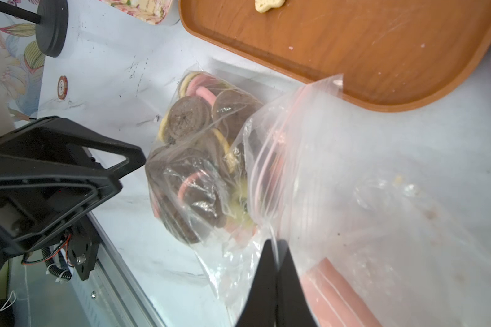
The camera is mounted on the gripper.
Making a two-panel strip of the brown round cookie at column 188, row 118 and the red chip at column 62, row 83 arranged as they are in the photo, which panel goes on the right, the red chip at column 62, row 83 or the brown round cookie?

the brown round cookie

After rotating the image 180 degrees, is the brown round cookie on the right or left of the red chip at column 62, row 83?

left

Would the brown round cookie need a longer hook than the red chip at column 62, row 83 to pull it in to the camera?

no

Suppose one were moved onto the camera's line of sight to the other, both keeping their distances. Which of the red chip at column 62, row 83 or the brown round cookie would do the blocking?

the brown round cookie

